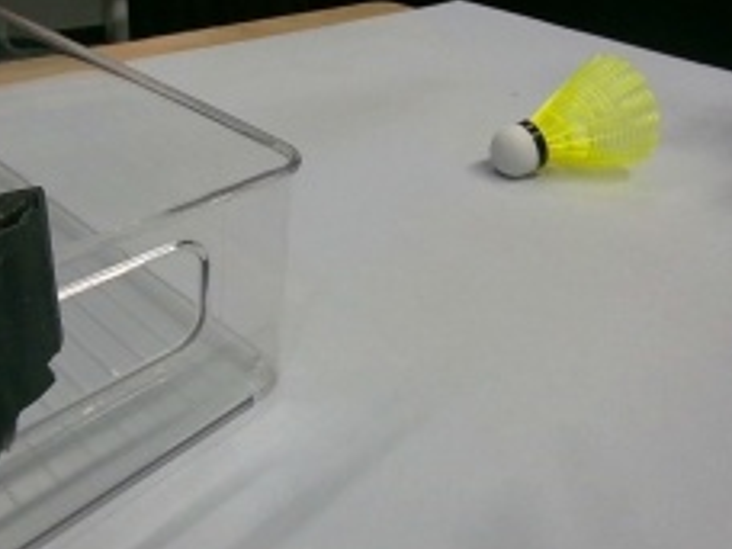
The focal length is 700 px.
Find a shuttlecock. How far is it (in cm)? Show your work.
Position in the image: (592, 130)
Edges: (570, 77), (578, 164)
Size in pixels = sqrt((578 - 570)^2 + (164 - 77)^2) = 87 px
Actual size ≈ 4.8 cm
Distance = focal length * actual size / size in pixels = 700 * 4.8 / 87 = 38.6 cm
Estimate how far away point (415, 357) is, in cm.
23.7
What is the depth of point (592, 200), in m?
0.355
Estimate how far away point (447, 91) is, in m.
0.481
